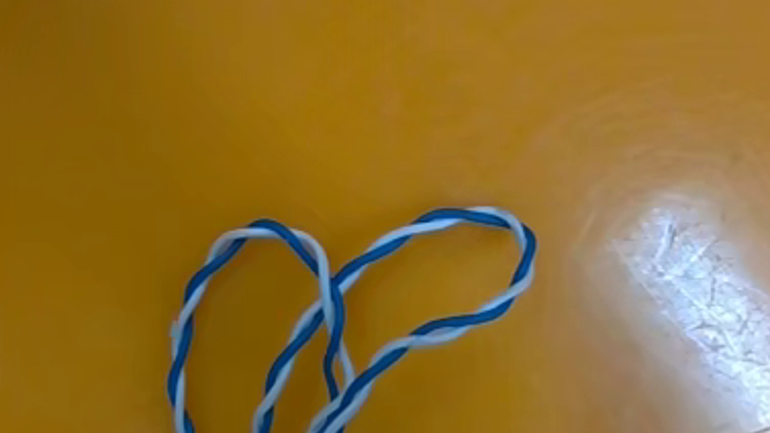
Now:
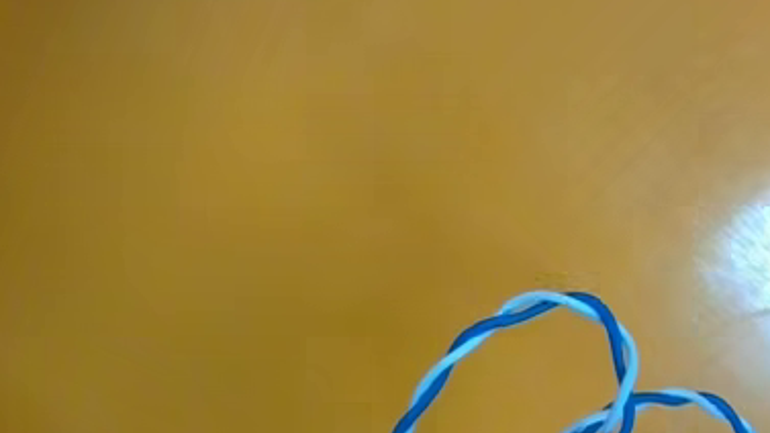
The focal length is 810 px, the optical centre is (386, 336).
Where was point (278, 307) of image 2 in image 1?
[251, 361]
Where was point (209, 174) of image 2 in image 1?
[184, 193]
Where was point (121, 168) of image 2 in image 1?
[69, 170]
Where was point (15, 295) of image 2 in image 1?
out of view
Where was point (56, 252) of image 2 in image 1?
out of view
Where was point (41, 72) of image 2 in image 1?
out of view
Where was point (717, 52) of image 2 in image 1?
out of view
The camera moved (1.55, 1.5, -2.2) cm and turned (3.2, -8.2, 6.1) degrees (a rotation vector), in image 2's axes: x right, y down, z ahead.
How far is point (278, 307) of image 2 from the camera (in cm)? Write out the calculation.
Match in image 1: (251, 361)
Lens distortion: small
Corrected for the turn = (251, 361) rotated by (-3.2, 8.2, -6.1) degrees = (373, 414)
Shift in y = 414 - 307 = 107 px
Pixels from centre = 414 - 336 = 78 px
Depth = (focal length · move down - pixels from centre · move ahead) / shift = (810 · 1.5 - 78 · (-2.2)) / 107 = (1215 - (-171.6)) / 107 = 1386.6 / 107 = 13.0 cm
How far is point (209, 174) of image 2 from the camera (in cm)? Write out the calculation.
Match in image 1: (184, 193)
Lens distortion: small
Corrected for the turn = (184, 193) rotated by (-3.2, 8.2, -6.1) degrees = (293, 258)
Shift in x = 293 - 209 = 84 px
Pixels from centre = 293 - 386 = -93 px
Depth = (focal length · move right - pixels from centre · move ahead) / shift = (810 · 1.55 - (-93) · (-2.2)) / 84 = (1255.5 - 204.6) / 84 = 1050.9 / 84 = 12.5 cm
